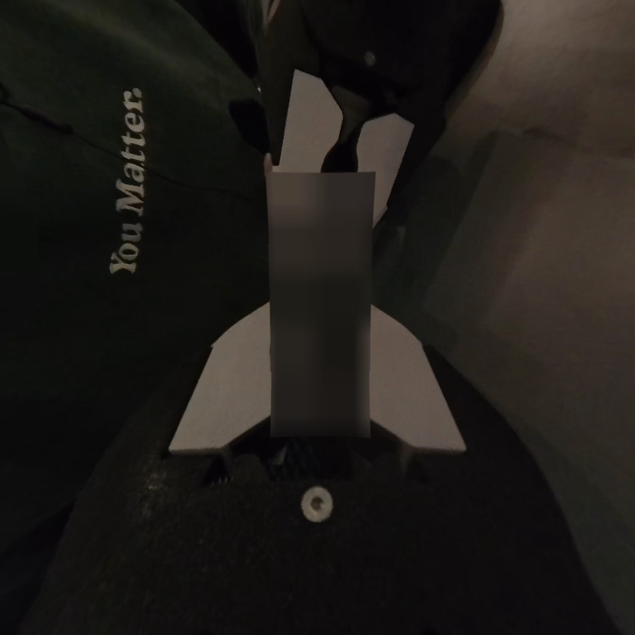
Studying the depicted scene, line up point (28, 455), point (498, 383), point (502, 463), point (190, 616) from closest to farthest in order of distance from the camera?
point (190, 616), point (502, 463), point (498, 383), point (28, 455)

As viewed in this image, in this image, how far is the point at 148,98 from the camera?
0.603 ft

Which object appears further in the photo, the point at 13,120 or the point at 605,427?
the point at 13,120

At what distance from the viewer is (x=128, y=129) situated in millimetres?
178

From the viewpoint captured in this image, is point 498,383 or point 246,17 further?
point 246,17

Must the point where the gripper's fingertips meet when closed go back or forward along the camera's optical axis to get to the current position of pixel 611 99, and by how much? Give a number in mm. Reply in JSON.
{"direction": "back", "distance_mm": 25}

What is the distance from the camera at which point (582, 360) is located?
0.370 feet

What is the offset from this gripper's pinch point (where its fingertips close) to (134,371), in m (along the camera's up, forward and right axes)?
(-0.048, 0.048, -0.132)

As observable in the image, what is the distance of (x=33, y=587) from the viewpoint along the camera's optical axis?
0.179 metres

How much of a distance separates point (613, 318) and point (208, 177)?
0.248 m

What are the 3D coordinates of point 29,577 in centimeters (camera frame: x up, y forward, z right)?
(-17.3, 17.7, -19.1)

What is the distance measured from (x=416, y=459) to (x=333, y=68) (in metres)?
0.162

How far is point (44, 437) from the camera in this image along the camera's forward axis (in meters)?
0.171

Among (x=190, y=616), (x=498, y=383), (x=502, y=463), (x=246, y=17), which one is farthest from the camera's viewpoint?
(x=246, y=17)

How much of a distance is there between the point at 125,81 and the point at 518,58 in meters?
0.244

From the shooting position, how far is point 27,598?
0.582 feet

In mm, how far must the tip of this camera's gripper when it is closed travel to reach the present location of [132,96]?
190

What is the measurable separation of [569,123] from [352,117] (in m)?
0.106

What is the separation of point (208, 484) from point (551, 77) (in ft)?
0.754

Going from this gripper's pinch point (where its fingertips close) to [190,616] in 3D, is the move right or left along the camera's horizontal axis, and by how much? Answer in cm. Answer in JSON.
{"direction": "left", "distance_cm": 1.8}

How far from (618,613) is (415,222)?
8.03 inches

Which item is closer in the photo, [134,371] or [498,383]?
[498,383]

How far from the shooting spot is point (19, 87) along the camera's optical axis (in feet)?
0.493

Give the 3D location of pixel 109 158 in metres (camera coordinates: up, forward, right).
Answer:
(0.103, 0.173, -0.135)

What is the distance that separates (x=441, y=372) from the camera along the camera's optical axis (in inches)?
3.28

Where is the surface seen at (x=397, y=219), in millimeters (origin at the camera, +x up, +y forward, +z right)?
(76, 206, 62)

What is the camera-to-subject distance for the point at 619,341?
0.347 ft
